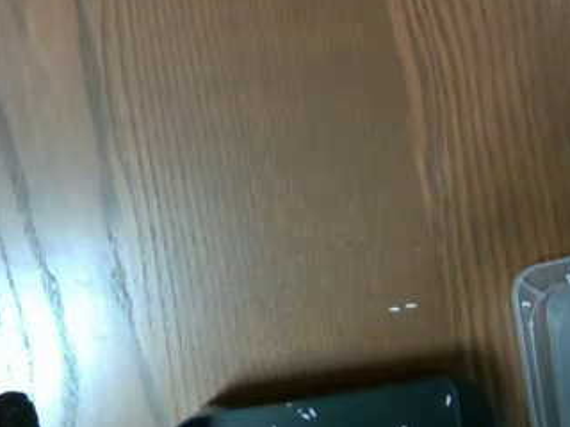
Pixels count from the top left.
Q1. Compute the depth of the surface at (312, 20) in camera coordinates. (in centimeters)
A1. I'd estimate 36.5cm.

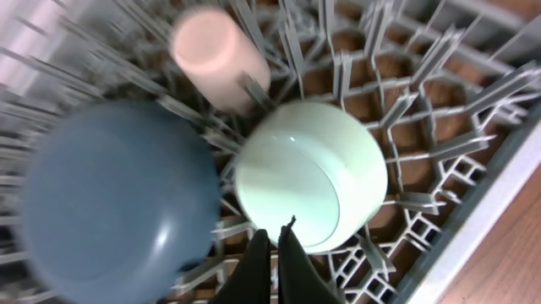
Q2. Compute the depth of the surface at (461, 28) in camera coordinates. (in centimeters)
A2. I'd estimate 24.5cm.

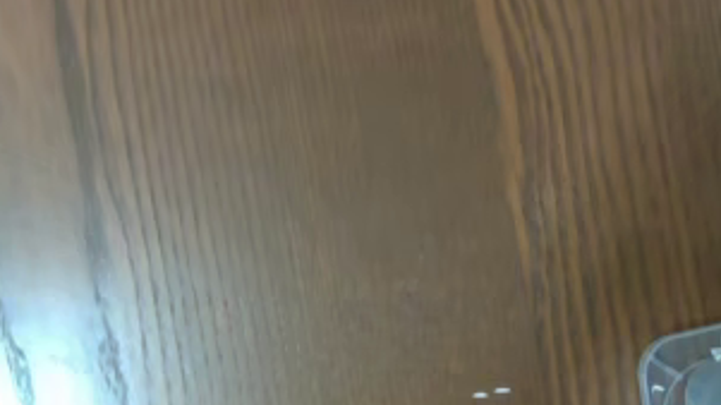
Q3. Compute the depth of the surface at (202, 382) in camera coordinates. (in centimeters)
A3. I'd estimate 35.5cm.

